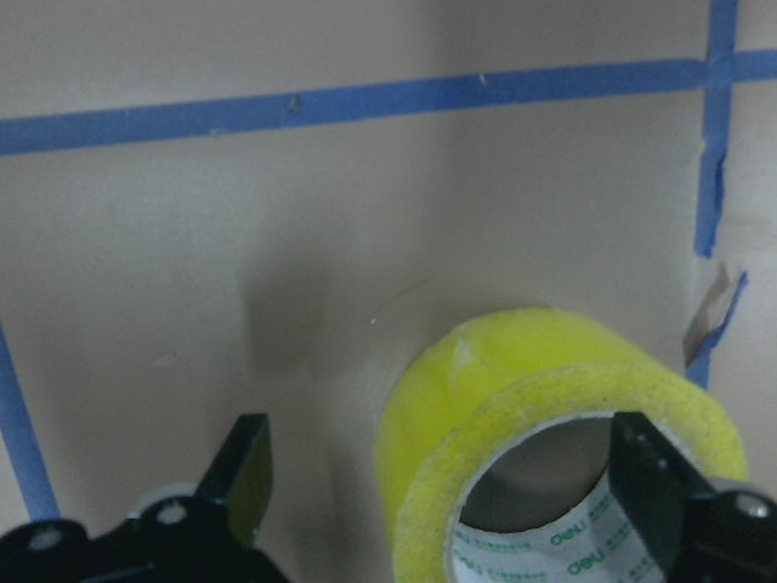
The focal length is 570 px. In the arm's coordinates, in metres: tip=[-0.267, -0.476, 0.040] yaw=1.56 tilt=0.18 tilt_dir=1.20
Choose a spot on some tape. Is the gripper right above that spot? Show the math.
Tape: at (511, 375)
Spot straight below the gripper: (439, 427)
Gap right in the image ≈ 0.019 m
Gap up in the image ≈ 0.015 m
Image right, in the arm's axes = (cos(yaw), sin(yaw)) = (cos(1.56), sin(1.56)) = (0.011, 1.000)
Image up, in the arm's axes = (-sin(yaw), cos(yaw)) = (-1.000, 0.011)
Move = gap right × image right + gap up × image up = 0.019 × (0.011, 1.000) + 0.015 × (-1.000, 0.011) = (-0.015, 0.019) m
Target = tip + move = (-0.267, -0.476) + (-0.015, 0.019) = (-0.282, -0.457) m
Length of the move = √((-0.015)² + 0.019²) = 0.024 m
Lined up (within 0.02 m)? 0.024 ≥ 0.02, so no
